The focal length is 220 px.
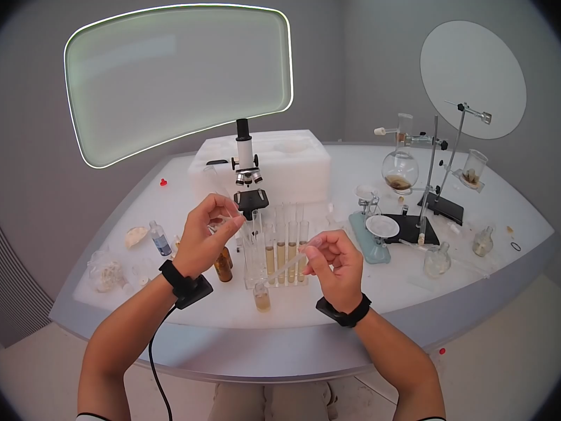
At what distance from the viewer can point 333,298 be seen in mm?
287

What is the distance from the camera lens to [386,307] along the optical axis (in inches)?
15.10

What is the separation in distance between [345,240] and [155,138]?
1420 millimetres

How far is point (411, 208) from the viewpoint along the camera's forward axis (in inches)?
25.88

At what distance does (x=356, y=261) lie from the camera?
0.279 meters

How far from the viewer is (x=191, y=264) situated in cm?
27.0

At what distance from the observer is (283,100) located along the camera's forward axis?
5.493ft

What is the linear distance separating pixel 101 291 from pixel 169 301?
1.051 ft

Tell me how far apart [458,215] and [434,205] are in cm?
10.7

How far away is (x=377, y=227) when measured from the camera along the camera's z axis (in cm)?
45.9

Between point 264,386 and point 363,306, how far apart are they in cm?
44.0

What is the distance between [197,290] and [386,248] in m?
0.437

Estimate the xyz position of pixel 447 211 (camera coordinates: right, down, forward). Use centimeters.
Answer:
(60.4, 0.6, 60.8)

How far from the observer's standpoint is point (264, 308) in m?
0.390

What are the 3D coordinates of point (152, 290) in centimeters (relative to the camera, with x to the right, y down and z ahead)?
(-17.5, 11.0, 24.3)

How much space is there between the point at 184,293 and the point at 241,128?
36.1 centimetres

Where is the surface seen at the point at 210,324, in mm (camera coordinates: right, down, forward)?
(-138, 226, 368)

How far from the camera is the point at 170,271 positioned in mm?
268
